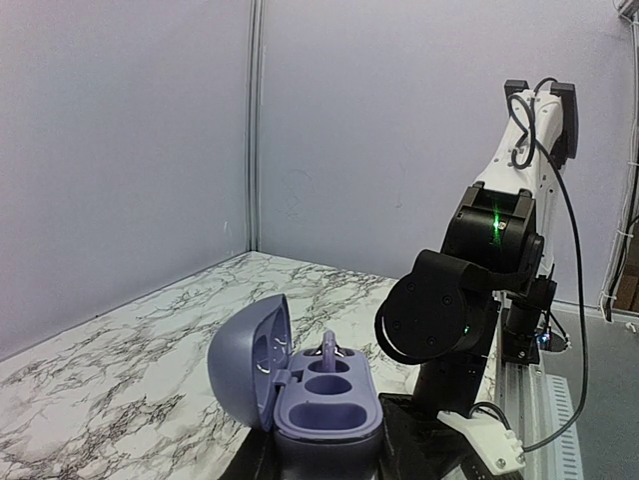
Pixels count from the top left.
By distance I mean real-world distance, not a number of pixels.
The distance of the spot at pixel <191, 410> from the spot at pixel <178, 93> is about 27.2 inches.
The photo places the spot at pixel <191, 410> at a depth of 14.7 inches.
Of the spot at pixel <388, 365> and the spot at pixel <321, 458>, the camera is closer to the spot at pixel <321, 458>.
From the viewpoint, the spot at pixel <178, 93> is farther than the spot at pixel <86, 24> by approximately 10.1 inches.
